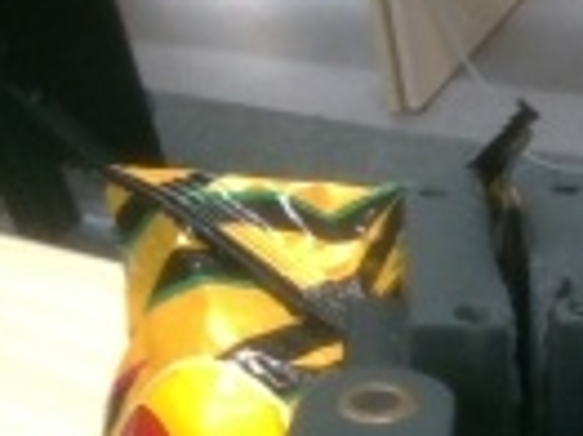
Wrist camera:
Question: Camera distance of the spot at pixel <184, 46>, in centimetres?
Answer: About 221.3cm

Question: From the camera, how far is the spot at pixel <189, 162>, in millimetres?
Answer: About 1825mm

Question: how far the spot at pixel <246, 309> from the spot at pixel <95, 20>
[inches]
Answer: About 49.1in

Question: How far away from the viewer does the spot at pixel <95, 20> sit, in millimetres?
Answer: About 1328mm

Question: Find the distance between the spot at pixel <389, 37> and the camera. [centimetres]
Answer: About 168.8cm

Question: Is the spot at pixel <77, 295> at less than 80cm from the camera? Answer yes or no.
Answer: Yes

